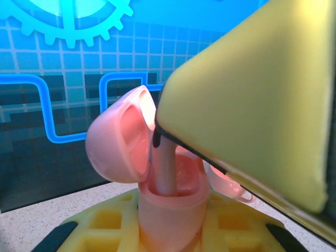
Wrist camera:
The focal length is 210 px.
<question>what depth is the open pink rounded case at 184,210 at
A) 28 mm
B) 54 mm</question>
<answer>B</answer>
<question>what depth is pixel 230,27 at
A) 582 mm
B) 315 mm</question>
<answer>A</answer>
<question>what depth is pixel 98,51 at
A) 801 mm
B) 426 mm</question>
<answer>B</answer>
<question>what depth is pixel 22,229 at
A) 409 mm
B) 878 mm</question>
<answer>A</answer>
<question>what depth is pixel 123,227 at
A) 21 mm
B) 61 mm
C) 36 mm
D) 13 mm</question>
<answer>B</answer>
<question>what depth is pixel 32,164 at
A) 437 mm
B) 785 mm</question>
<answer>A</answer>
